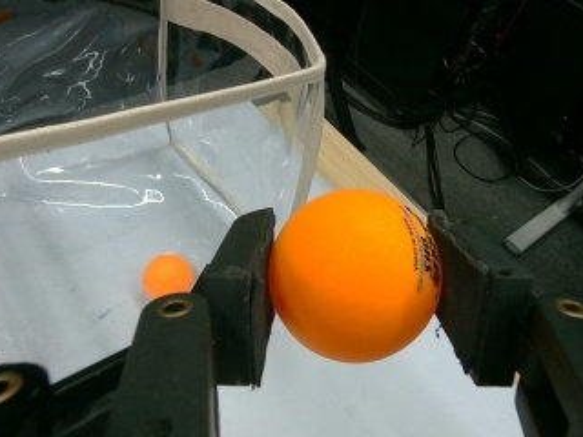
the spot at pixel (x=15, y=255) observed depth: 352 mm.
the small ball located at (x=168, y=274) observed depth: 325 mm.
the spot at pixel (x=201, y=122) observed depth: 490 mm.
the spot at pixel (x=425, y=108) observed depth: 1587 mm.
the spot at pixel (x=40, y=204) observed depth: 385 mm.
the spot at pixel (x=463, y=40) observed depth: 1554 mm.
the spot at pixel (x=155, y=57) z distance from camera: 371 mm.
